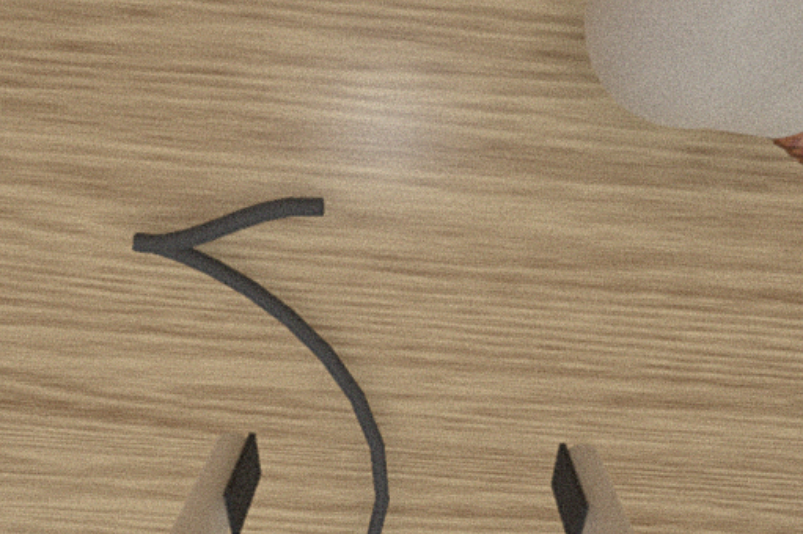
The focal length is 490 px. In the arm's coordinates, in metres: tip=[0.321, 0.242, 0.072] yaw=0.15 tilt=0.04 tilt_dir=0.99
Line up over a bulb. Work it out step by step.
Bulb: pixel (729, 2)
Where the gripper would land: (405, 327)
Error right in the image ~ 0.051 m
Error up in the image ~ 0.088 m
Image right, in the arm's axes = (cos(yaw), sin(yaw)) = (cos(0.15), sin(0.15)) = (0.989, 0.149)
Image up, in the arm's axes = (-sin(yaw), cos(yaw)) = (-0.149, 0.989)
Move = error right * image right + error up * image up = 0.051 * (0.989, 0.149) + 0.088 * (-0.149, 0.989) = (0.037, 0.095) m
Target = tip + move = (0.321, 0.242) + (0.037, 0.095) = (0.358, 0.337) m
Distance to move = sqrt(0.037**2 + 0.095**2) = 0.102 m
Lined up already (within 0.02 m)? 0.102 >= 0.02, so no
